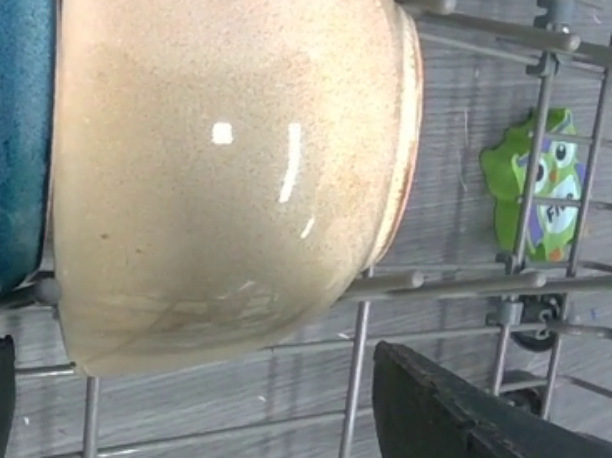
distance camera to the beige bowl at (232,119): 11.9 cm.
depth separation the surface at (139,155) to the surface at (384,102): 2.6 cm.
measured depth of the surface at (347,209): 13.9 cm.
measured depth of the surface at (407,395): 12.5 cm.
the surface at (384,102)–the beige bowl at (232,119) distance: 3.3 cm.
